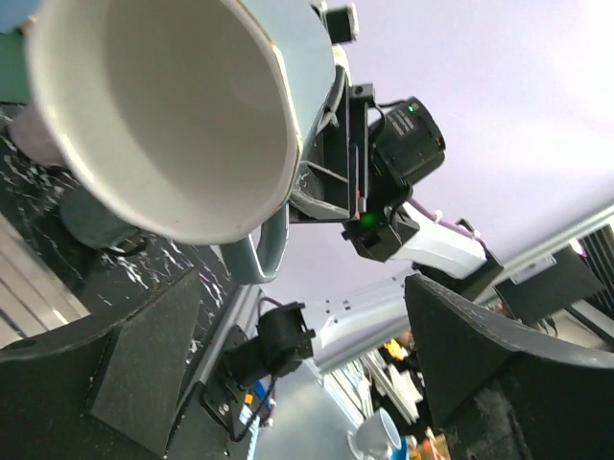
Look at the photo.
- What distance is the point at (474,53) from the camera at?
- 72 centimetres
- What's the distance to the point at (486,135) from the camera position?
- 76 centimetres
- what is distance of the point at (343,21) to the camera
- 26 centimetres
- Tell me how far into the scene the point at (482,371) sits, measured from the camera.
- 9 centimetres
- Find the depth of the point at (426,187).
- 80 centimetres
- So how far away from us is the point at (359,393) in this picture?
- 108 centimetres
